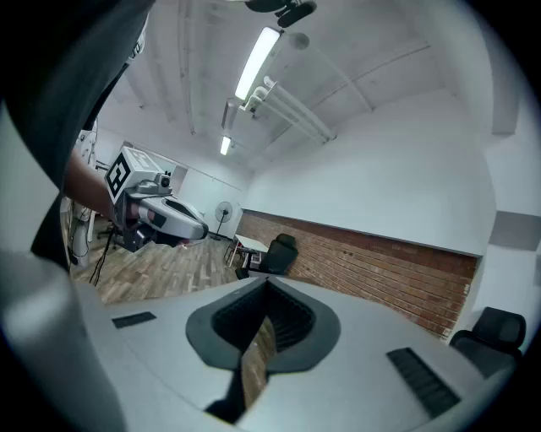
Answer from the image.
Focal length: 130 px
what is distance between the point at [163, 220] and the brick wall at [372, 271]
Approximately 134 cm.
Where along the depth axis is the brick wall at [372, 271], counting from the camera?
The camera is 87 cm from the brick wall at [372, 271].
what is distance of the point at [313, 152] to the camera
About 199 cm.
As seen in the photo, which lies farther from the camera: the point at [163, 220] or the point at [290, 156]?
The more distant is the point at [290, 156].
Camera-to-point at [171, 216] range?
It's roughly 15 cm from the lens.
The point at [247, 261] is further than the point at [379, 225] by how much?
By about 100 cm.
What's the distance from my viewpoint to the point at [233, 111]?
The point at [233, 111] sits about 176 cm away.
